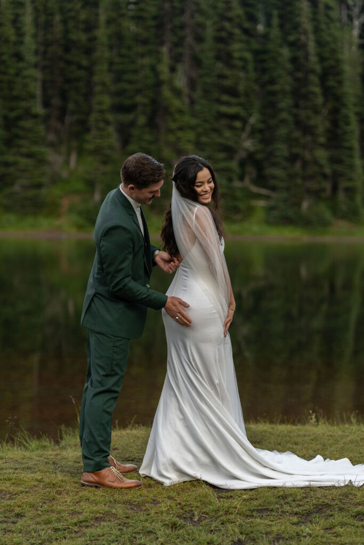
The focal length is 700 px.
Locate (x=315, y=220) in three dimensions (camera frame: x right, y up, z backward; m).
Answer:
(8.19, 3.19, -42.78)

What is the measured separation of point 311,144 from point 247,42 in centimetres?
953

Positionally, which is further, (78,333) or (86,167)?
(86,167)

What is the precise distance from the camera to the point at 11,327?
14.1m

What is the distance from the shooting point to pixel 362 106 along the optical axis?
50.6 m

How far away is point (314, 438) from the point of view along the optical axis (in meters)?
5.75

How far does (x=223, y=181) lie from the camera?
4300 cm

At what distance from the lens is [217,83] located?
151ft

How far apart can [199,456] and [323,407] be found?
179 inches

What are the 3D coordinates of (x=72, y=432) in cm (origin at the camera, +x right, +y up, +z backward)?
(-109, -160, -693)

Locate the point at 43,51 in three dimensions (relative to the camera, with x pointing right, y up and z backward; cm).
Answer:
(-960, 1537, -4841)

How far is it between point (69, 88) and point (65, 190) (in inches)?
372

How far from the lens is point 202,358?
450 cm

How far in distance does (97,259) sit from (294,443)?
2379mm

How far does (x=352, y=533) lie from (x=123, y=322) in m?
1.79

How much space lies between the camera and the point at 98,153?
4238 cm

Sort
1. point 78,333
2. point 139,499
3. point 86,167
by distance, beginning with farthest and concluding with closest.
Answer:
point 86,167
point 78,333
point 139,499

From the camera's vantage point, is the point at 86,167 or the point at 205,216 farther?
the point at 86,167

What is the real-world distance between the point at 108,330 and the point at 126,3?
48728 mm

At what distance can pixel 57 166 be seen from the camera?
4453 centimetres

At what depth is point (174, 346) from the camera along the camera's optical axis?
4.57 metres

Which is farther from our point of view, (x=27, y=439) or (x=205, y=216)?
(x=27, y=439)

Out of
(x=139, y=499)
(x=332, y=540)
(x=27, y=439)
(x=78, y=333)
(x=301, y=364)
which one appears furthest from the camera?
(x=78, y=333)
